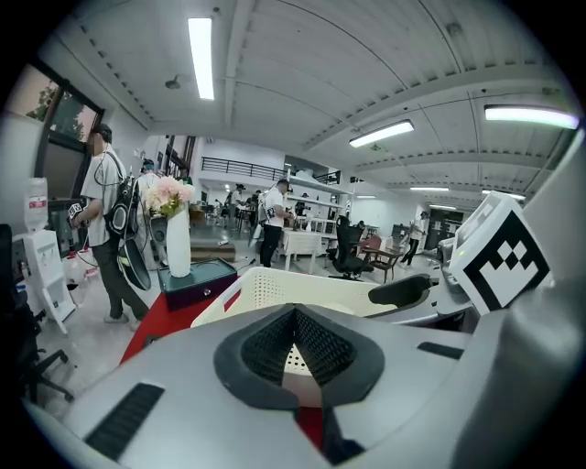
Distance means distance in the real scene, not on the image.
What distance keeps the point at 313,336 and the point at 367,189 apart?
5.896 metres

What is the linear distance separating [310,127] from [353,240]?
2404mm

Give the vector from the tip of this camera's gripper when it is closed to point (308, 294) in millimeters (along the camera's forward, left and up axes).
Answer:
(239, -33, -97)

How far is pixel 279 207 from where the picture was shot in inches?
80.15

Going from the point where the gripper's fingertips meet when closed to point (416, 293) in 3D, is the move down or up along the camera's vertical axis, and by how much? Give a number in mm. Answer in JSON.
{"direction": "down", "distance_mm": 23}

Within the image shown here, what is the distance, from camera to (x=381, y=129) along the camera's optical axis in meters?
1.516

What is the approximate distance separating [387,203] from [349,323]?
6042 millimetres

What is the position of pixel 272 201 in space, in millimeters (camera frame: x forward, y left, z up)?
(2032, 306, 536)

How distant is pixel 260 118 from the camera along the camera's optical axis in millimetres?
2162

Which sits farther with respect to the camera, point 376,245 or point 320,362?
point 376,245

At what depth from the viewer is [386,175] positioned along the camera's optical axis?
3730 mm

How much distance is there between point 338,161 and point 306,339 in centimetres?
431.2

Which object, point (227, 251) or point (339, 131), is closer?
point (339, 131)

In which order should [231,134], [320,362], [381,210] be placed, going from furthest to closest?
[381,210] → [231,134] → [320,362]

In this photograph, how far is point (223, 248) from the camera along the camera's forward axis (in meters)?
2.642

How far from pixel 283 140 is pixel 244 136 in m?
0.927

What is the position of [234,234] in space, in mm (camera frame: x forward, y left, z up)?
(3886, 1697, 102)

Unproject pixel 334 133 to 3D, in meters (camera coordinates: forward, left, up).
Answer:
(2.194, -0.791, 1.971)

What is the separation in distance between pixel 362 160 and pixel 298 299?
4.212 meters

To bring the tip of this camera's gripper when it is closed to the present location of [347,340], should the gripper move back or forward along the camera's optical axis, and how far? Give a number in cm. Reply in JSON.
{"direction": "back", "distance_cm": 5.7}

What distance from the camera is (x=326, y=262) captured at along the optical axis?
3.126 meters

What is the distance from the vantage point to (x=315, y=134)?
2.564 m

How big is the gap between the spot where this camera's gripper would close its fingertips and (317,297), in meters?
0.265

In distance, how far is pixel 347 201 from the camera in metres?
3.656

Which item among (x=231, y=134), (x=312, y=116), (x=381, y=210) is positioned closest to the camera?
(x=312, y=116)

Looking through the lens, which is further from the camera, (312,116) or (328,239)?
(328,239)

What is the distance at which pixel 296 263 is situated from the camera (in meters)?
2.901
